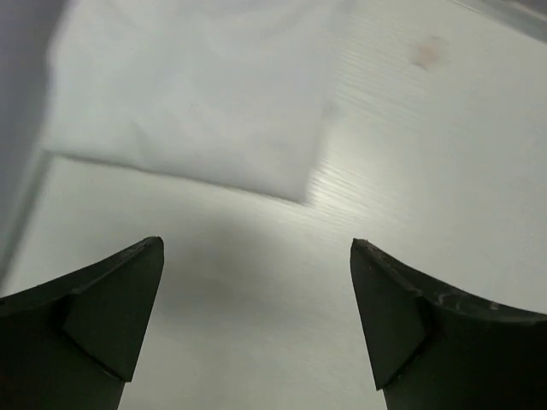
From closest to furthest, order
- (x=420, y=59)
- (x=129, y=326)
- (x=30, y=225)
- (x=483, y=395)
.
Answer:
(x=483, y=395)
(x=129, y=326)
(x=30, y=225)
(x=420, y=59)

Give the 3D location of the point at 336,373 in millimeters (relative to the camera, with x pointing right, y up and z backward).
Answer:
(62, -148, -297)

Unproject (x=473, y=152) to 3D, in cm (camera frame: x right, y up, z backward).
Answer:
(18.7, 5.1, -30.1)

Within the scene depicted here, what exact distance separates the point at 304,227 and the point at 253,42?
0.538 ft

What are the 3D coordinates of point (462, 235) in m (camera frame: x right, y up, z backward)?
(0.178, -0.025, -0.303)

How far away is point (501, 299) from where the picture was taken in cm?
30.7

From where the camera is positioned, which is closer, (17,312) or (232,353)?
(17,312)

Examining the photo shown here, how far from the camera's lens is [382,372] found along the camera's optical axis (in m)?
0.107

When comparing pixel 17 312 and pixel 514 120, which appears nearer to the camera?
pixel 17 312

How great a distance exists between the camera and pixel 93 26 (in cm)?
27.2

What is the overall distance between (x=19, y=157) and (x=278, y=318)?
0.831ft

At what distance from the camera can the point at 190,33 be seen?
0.279 metres

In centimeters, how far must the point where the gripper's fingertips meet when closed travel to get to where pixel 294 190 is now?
14.7

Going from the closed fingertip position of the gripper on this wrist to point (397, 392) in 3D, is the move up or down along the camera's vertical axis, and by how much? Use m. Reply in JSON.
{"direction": "down", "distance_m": 0.036}

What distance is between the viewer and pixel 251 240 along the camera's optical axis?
0.946ft

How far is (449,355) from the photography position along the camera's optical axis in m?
0.067

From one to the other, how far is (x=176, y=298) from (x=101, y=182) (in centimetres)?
11.6

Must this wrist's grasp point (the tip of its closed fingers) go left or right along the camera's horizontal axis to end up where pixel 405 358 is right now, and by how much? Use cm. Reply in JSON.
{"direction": "right", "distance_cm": 4.2}

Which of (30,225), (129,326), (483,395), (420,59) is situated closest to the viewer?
(483,395)

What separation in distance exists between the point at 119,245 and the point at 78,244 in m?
0.033

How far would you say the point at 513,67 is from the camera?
302 millimetres

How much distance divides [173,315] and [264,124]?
181mm

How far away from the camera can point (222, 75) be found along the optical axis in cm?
28.2

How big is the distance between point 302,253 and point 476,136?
19.0 cm

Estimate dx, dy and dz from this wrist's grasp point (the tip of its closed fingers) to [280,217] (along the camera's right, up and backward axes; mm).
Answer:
(17, 9, -140)

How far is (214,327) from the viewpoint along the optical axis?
0.944 feet

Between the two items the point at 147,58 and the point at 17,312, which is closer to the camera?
the point at 17,312
